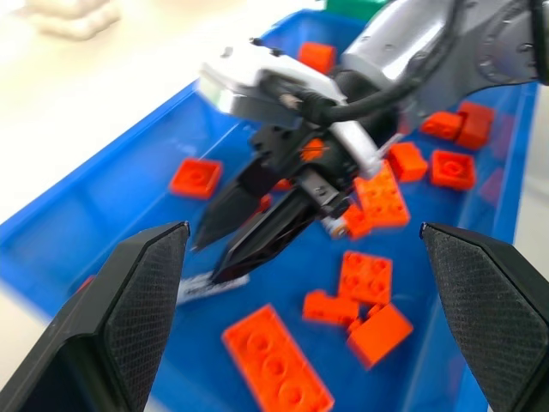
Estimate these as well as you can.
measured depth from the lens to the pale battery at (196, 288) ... 20 centimeters
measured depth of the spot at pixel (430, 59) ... 12 centimeters
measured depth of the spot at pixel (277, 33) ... 32 centimeters
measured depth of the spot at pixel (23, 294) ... 16 centimeters
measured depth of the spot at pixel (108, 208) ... 22 centimeters
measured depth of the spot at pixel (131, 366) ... 6 centimeters
